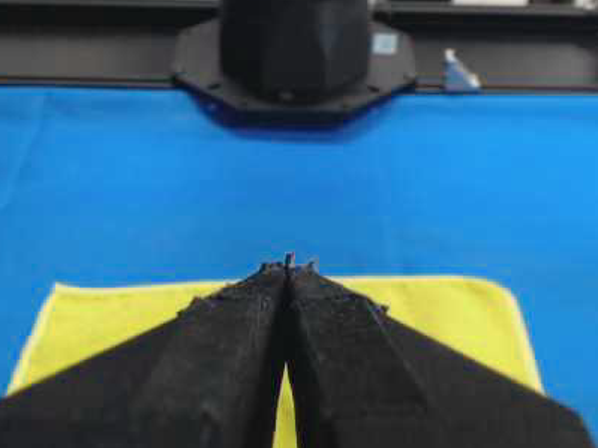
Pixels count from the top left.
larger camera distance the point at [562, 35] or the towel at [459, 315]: The point at [562, 35]
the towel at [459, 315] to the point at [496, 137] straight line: 25.3 cm
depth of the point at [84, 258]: 59.6 cm
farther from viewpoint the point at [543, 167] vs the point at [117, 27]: The point at [117, 27]
